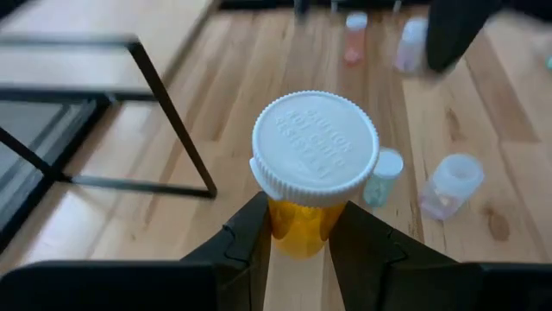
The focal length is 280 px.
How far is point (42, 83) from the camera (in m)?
0.193
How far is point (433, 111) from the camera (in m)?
0.336
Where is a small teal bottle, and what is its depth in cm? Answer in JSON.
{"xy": [390, 164], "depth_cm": 22.8}
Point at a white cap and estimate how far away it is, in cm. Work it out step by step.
Pixel: (315, 135)
Edges: (252, 136), (375, 161)
Size in pixels = sqrt((375 - 252)^2 + (161 - 136)^2) = 126 px
True size ≈ 2.8 cm
Distance from the camera = focal length * true size / size in pixels = 280 * 2.8 / 126 = 6.2 cm
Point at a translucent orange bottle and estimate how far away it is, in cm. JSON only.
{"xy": [357, 18], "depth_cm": 36.3}
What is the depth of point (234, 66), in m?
0.429
